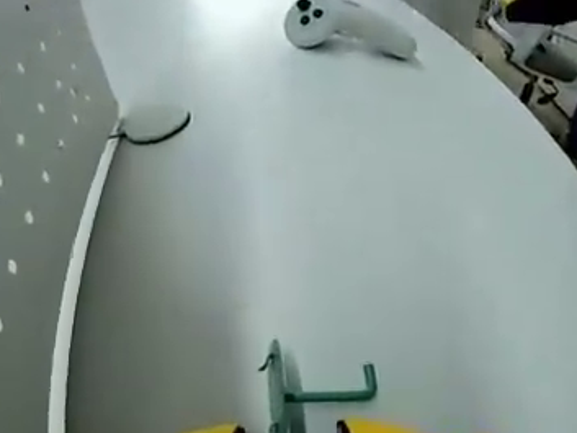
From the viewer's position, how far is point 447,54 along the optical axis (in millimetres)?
323

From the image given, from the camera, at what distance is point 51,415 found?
0.352 ft

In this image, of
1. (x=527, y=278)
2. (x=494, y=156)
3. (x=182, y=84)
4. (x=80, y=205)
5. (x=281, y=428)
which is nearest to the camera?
(x=281, y=428)

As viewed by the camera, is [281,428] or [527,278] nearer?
[281,428]

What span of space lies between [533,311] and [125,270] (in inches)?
8.31

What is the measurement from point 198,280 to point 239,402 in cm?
6.1

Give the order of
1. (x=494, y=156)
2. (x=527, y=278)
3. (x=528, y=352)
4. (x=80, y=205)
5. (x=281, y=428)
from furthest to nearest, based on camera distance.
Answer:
(x=494, y=156)
(x=80, y=205)
(x=527, y=278)
(x=528, y=352)
(x=281, y=428)

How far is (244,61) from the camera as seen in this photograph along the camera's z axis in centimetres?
30.3

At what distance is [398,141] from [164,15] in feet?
1.46

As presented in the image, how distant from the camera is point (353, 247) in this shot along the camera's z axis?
0.17 metres

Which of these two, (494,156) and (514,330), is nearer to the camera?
(514,330)

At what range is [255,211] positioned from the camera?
18.3 centimetres

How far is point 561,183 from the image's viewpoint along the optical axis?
198 mm

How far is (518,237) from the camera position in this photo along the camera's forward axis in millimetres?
168

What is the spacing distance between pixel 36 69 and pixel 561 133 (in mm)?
2146

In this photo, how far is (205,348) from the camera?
13.5cm

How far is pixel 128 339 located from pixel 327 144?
16.0 cm

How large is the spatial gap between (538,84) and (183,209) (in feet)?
6.71

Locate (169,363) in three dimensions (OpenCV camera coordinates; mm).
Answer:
(-51, 61, 131)

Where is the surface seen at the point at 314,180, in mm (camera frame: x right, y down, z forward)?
(15, -21, 196)

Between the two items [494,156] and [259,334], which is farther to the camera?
[494,156]

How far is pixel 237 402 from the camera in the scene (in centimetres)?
12.1

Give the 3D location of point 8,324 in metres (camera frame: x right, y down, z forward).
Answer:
(-0.110, 0.037, 0.097)
